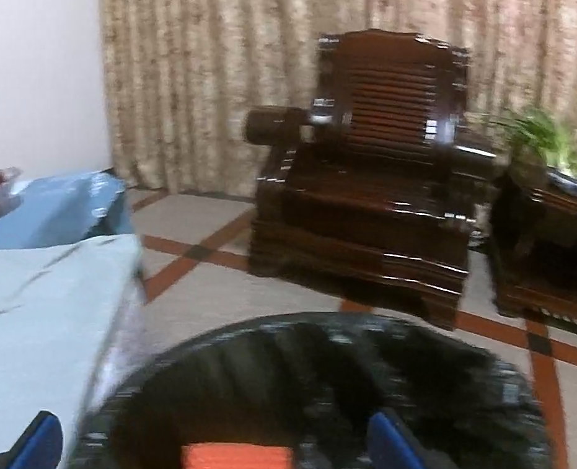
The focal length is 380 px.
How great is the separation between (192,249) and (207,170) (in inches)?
33.45

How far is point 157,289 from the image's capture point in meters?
1.336

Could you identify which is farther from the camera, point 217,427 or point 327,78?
point 327,78

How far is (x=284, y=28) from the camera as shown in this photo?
6.107 ft

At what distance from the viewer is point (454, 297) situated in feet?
3.770

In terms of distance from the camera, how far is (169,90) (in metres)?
2.207

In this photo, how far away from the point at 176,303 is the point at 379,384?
3.434 ft

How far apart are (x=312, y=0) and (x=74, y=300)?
1885 mm

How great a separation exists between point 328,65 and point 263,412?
65.36 inches

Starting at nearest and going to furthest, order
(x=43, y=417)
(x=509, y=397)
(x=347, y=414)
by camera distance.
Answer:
1. (x=43, y=417)
2. (x=509, y=397)
3. (x=347, y=414)

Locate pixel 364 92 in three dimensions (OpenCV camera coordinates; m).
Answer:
(0.366, -0.659, 1.660)

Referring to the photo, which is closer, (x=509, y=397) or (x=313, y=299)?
(x=509, y=397)

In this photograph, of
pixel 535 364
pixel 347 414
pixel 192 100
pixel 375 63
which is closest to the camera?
pixel 347 414

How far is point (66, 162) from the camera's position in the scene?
2144mm

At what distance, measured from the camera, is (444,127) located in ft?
5.031

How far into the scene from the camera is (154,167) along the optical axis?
245.2 cm

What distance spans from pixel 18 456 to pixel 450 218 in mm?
1204

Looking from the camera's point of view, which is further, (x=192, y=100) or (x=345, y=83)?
(x=192, y=100)

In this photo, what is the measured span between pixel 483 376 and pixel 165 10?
8.081 feet

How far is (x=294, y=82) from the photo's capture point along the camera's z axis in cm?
196.3

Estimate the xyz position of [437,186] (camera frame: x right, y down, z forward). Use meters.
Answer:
(0.623, -0.215, 1.497)

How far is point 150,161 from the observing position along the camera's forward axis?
244.4cm

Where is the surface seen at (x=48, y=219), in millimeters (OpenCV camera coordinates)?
(-513, -51, 712)
